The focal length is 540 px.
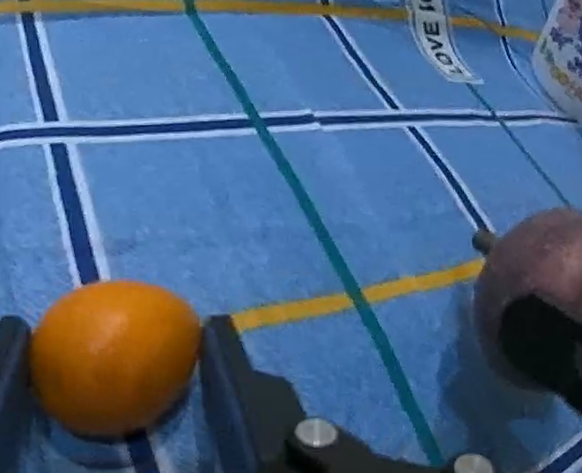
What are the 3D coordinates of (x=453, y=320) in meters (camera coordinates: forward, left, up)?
(0.178, -0.057, -0.028)

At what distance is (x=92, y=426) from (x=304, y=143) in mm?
136

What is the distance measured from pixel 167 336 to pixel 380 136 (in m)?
0.147

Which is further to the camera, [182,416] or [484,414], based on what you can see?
[484,414]

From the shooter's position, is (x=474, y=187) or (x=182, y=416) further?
(x=474, y=187)

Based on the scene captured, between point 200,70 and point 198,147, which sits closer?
point 198,147

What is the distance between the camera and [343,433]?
3.34 inches

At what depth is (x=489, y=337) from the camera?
0.135 meters

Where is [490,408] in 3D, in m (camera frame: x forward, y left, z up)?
(0.162, -0.068, -0.054)

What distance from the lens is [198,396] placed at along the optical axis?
5.14 inches

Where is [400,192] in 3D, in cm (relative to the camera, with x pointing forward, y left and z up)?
(20.8, -4.3, 1.6)

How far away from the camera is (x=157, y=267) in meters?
0.150

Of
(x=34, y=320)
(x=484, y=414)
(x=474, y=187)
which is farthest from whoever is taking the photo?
(x=474, y=187)

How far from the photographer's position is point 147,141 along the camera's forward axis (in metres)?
0.179

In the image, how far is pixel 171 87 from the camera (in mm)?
201

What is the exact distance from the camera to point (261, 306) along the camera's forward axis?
0.155 m

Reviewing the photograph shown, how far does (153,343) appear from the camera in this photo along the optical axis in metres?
0.107

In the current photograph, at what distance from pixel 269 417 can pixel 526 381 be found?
0.259 feet

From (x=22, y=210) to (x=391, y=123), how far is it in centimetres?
16.1

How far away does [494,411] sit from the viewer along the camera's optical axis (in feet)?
0.529

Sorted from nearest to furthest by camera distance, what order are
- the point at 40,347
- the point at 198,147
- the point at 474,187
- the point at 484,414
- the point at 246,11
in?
the point at 40,347, the point at 484,414, the point at 198,147, the point at 474,187, the point at 246,11

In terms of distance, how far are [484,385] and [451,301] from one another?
3.2cm

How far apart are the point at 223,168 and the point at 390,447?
106 millimetres
